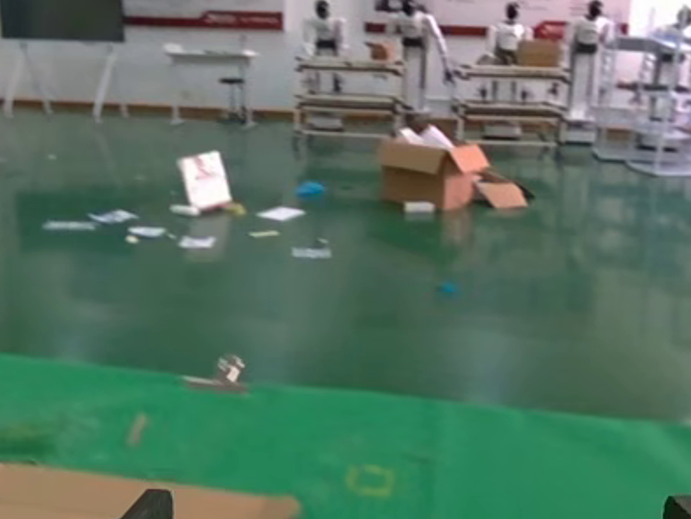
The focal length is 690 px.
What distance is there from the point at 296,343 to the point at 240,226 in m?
1.503

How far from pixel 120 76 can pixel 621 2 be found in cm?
508.7

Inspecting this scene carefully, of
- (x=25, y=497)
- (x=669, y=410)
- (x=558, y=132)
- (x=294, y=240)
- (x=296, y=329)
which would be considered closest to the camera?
(x=25, y=497)

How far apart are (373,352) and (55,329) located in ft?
3.978

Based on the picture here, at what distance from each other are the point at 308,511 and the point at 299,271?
2.761m

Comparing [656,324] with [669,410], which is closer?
[669,410]

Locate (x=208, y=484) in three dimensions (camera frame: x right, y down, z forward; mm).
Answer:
(-118, 194, 615)

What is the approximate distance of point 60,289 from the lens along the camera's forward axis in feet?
10.002

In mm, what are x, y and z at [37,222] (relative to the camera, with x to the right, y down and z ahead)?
(-1719, -211, 3915)

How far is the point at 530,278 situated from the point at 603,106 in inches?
141.25

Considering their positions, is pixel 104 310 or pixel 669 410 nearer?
pixel 669 410

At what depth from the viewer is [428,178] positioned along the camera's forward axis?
14.172ft

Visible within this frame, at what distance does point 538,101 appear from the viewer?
6203 millimetres

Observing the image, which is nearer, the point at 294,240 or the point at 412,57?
the point at 294,240

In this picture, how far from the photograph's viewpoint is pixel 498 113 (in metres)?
6.175

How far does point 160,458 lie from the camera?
653 millimetres

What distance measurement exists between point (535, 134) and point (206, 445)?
6.186 meters

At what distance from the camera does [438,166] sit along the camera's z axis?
4.255 meters

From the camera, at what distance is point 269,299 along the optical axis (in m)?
3.005

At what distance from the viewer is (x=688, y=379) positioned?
2433 mm

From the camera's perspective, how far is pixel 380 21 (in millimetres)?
6605

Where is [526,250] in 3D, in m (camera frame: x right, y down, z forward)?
(0.980, -0.049, 3.695)

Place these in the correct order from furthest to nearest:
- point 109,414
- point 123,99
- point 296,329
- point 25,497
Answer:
point 123,99 → point 296,329 → point 109,414 → point 25,497
